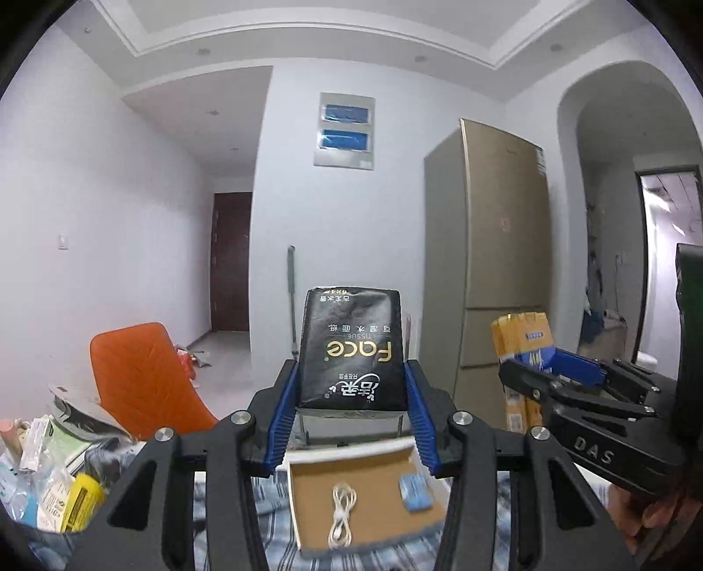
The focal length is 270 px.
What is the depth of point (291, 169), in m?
1.320
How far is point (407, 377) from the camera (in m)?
0.105
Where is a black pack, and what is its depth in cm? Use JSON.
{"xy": [352, 336], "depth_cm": 11.9}
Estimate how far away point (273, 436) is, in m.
0.070
